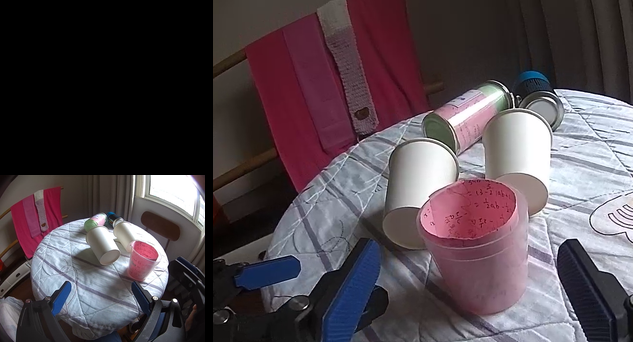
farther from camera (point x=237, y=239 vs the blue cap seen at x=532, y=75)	point x=237, y=239
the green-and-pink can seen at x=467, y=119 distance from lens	37.7 centimetres
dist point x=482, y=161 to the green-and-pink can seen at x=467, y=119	6.1 centimetres
